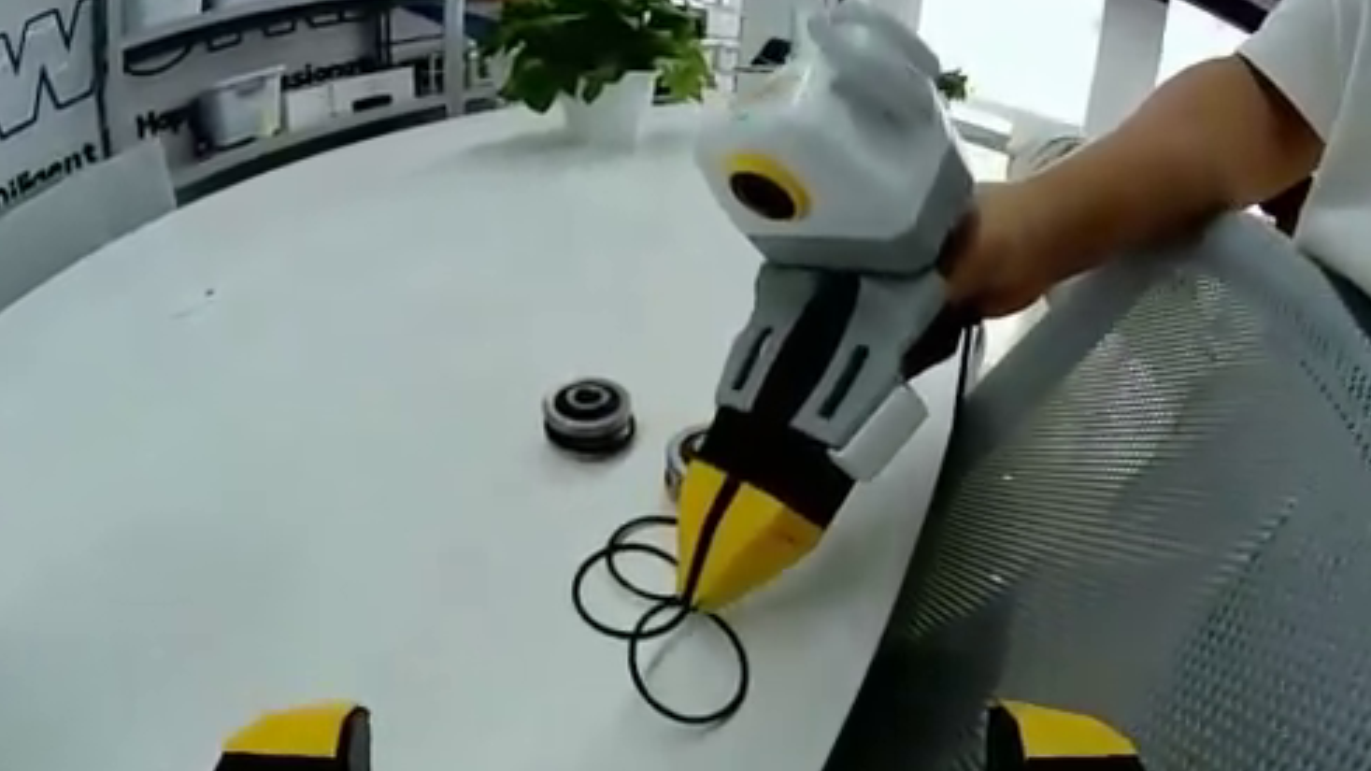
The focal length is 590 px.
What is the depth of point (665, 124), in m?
1.057
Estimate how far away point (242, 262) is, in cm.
44.9
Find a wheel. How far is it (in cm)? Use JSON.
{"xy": [590, 410], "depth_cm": 26.4}
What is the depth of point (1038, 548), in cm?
21.4
